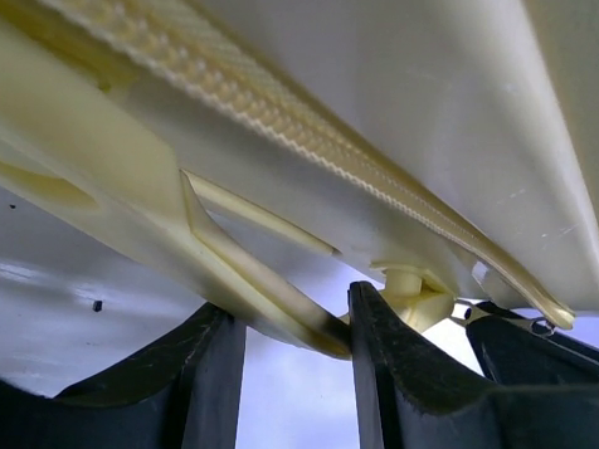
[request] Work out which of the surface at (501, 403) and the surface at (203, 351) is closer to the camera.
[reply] The surface at (501, 403).
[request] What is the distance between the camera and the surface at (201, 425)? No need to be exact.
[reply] ~9cm.
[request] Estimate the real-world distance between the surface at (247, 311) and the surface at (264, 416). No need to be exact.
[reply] ~12cm.
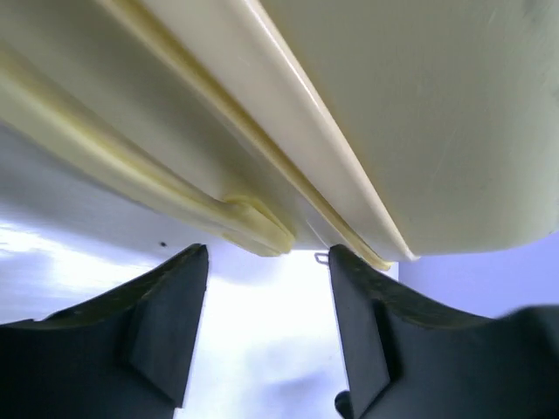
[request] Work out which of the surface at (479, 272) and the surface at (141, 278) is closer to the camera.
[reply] The surface at (141, 278).
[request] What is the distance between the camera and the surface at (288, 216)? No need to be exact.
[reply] ~16cm.
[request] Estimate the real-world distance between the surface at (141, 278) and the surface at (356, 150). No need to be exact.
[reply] ~8cm.
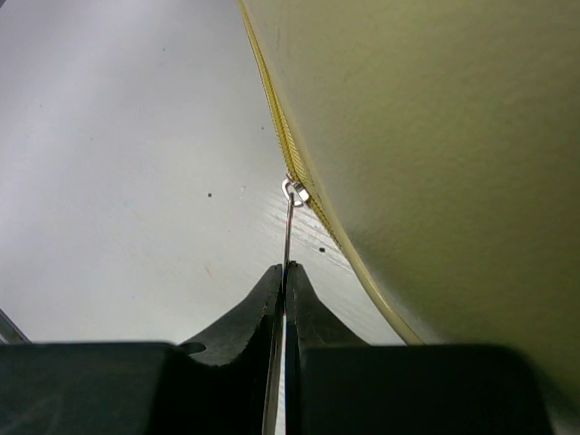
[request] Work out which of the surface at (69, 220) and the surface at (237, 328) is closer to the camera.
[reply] The surface at (237, 328).
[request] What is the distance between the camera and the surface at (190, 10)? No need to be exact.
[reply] ~37cm.
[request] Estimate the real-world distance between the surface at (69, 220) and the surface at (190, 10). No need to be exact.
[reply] ~22cm.
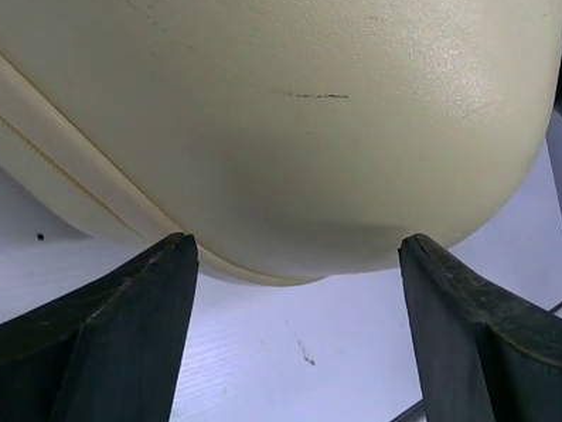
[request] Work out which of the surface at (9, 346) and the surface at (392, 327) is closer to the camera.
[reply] The surface at (9, 346).
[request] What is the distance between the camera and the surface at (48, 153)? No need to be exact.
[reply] ~18cm.
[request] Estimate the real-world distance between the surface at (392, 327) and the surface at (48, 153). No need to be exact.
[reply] ~33cm.
